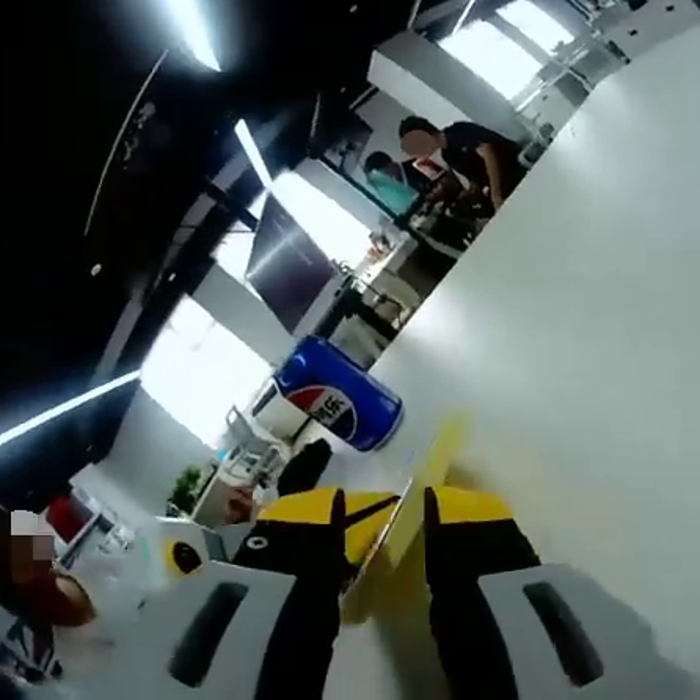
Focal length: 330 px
true width of the blue Pepsi can: 2.2 inches
length estimate for the blue Pepsi can: 4.2 inches
